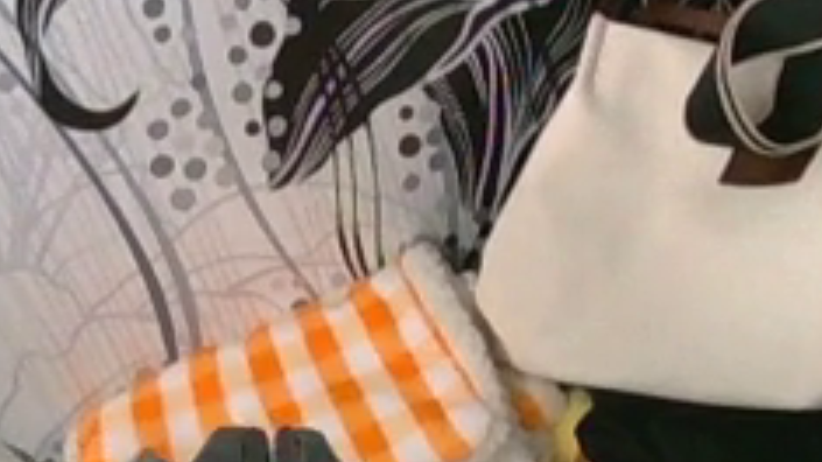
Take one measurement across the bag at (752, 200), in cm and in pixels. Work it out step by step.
Physical size ≈ 20.1 cm
Edges: (752, 1), (752, 404)
Size in pixels = 404 - 1 = 403 px
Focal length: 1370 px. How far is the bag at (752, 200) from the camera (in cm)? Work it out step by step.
Depth = focal length × physical size / size in pixels = 1370 × 20.1 / 403 = 68.3 cm
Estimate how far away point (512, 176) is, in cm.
86.7
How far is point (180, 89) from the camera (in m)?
0.750
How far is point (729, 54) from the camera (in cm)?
69.0
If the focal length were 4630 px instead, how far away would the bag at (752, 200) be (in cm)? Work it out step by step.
Depth = focal length × physical size / size in pixels = 4630 × 20.1 / 403 = 230.9 cm
